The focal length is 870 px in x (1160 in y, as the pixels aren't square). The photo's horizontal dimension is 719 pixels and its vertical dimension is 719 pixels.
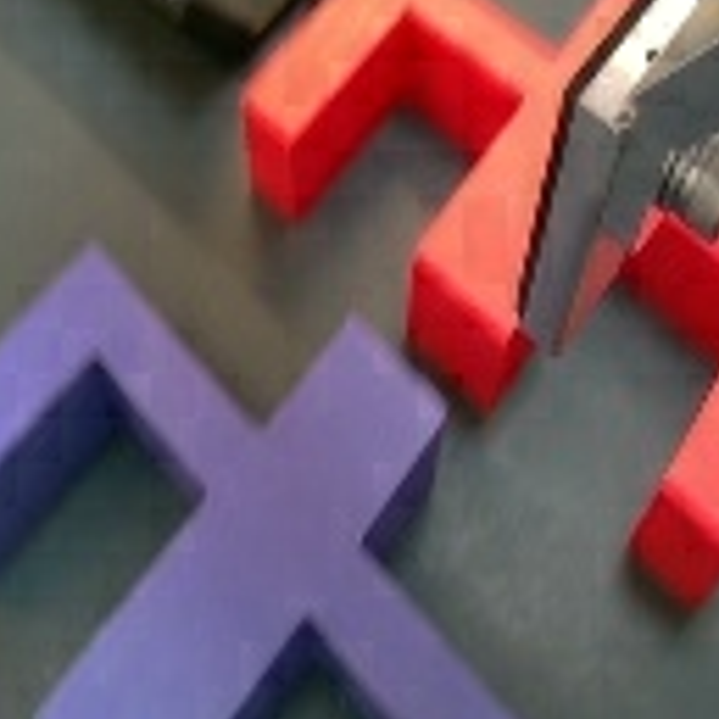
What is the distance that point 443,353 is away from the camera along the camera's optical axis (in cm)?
24.4

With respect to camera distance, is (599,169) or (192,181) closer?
(599,169)

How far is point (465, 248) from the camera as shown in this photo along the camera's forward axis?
0.23 m

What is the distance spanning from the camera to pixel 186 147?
0.909ft

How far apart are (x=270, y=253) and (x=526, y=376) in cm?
8.0

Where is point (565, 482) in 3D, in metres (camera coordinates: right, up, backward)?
(0.055, -0.024, -0.236)

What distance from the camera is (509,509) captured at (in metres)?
0.23

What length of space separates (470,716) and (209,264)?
12.8 centimetres

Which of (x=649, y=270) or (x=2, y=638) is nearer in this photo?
(x=2, y=638)

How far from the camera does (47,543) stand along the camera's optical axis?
0.747 feet

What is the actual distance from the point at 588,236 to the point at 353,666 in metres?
0.10

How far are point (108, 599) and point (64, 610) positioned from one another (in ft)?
0.04

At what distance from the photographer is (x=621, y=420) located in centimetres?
24.3

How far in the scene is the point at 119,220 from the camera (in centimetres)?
26.7

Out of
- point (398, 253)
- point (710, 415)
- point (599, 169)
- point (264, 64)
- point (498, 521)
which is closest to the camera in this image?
point (599, 169)

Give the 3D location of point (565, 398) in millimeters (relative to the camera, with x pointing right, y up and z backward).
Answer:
(57, -8, -245)

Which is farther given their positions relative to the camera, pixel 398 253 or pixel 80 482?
pixel 398 253

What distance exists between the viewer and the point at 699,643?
8.70 inches

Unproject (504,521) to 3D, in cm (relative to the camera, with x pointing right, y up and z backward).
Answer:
(3.8, -3.1, -23.2)

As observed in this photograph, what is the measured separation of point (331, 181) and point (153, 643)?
126mm

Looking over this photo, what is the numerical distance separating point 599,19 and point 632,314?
0.07 meters

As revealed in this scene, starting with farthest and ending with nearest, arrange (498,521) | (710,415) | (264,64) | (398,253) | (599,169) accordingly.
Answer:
(264,64), (398,253), (498,521), (710,415), (599,169)

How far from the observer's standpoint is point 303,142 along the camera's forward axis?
246mm
